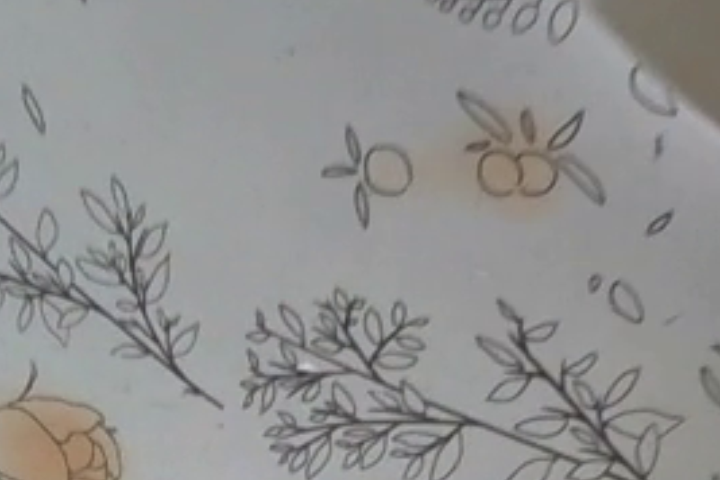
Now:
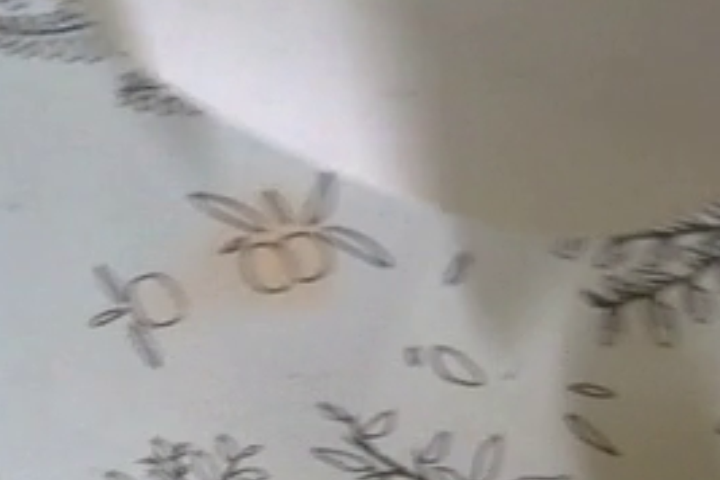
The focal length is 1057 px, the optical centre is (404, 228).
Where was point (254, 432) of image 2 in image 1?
[429, 307]
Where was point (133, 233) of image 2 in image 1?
[391, 108]
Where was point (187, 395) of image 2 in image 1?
[383, 258]
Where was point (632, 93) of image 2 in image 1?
out of view
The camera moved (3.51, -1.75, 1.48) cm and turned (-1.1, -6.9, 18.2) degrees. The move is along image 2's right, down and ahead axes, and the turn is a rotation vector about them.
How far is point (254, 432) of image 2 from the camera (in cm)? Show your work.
Same point in image 1: (429, 307)
Lens distortion: small
Without the rotation = (429, 307) rotated by (1.1, 6.9, -18.2) degrees = (576, 256)
Shift in x = 576 - 254 = 322 px
Pixels from centre = 576 - 404 = 172 px
Depth = (focal length × move right - pixels from centre × move ahead) / shift = (1057 × 3.51 - 172 × 1.48) / 322 = (3710.07 - 254.56) / 322 = 3455.51 / 322 = 10.7 cm
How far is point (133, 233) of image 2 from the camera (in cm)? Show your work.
Same point in image 1: (391, 108)
Lens distortion: small
Without the rotation = (391, 108) rotated by (1.1, 6.9, -18.2) degrees = (476, 77)
Shift in x = 476 - 133 = 343 px
Pixels from centre = 476 - 404 = 72 px
Depth = (focal length × move right - pixels from centre × move ahead) / shift = (1057 × 3.51 - 72 × 1.48) / 343 = (3710.07 - 106.56) / 343 = 3603.51 / 343 = 10.5 cm
